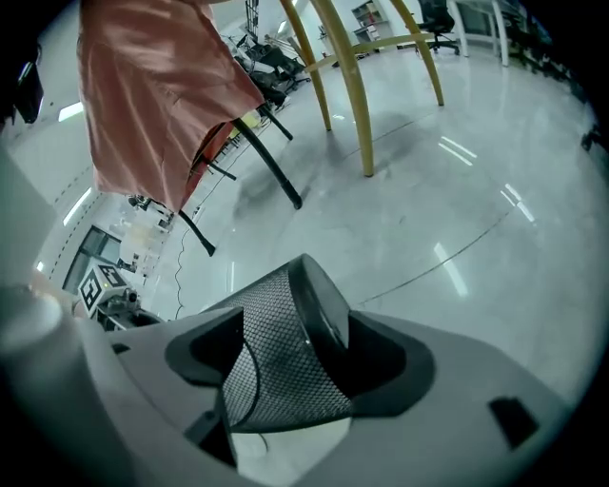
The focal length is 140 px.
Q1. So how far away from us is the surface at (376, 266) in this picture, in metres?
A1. About 0.246 m

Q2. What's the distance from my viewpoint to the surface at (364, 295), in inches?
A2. About 9.3 in

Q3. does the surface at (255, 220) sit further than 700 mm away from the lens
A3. No

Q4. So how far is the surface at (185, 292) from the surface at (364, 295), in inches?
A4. About 36.7 in

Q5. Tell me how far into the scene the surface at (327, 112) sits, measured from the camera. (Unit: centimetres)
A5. About 47.5 cm

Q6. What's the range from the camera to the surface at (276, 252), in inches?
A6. About 15.9 in

